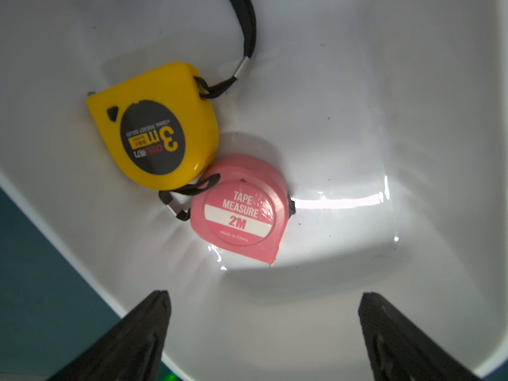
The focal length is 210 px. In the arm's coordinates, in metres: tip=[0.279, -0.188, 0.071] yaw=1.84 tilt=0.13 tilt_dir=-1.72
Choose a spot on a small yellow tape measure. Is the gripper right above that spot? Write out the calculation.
Small yellow tape measure: at (155, 132)
Going straight down, the gripper lands at: (273, 244)
Gap right in the image ≈ -0.059 m
Gap up in the image ≈ 0.064 m
Image right, in the arm's axes = (cos(yaw), sin(yaw)) = (cos(1.84), sin(1.84)) = (-0.266, 0.964)
Image up, in the arm's axes = (-sin(yaw), cos(yaw)) = (-0.964, -0.266)
Move = gap right × image right + gap up × image up = -0.059 × (-0.266, 0.964) + 0.064 × (-0.964, -0.266) = (-0.046, -0.074) m
Goal = tip + move = (0.279, -0.188) + (-0.046, -0.074) = (0.233, -0.262) m
Length of the move = √((-0.046)² + (-0.074)²) = 0.087 m
Lined up (within 0.02 m)? 0.087 ≥ 0.02, so no
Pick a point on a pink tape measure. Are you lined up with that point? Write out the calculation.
Pink tape measure: at (239, 211)
Going straight down, the gripper lands at: (273, 244)
Gap right in the image ≈ -0.020 m
Gap up in the image ≈ 0.020 m
Image right, in the arm's axes = (cos(yaw), sin(yaw)) = (cos(1.84), sin(1.84)) = (-0.266, 0.964)
Image up, in the arm's axes = (-sin(yaw), cos(yaw)) = (-0.964, -0.266)
Move = gap right × image right + gap up × image up = -0.020 × (-0.266, 0.964) + 0.020 × (-0.964, -0.266) = (-0.014, -0.025) m
Goal = tip + move = (0.279, -0.188) + (-0.014, -0.025) = (0.265, -0.213) m
Length of the move = √((-0.014)² + (-0.025)²) = 0.029 m
Lined up (within 0.02 m)? 0.029 ≥ 0.02, so no
